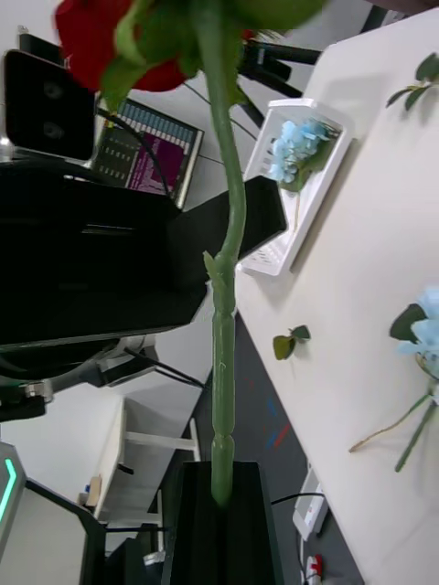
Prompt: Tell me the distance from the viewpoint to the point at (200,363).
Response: About 3.15 m

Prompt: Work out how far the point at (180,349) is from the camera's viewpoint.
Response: About 3.02 m

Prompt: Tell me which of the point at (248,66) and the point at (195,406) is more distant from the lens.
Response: The point at (195,406)

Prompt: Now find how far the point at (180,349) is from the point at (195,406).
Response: About 0.70 m

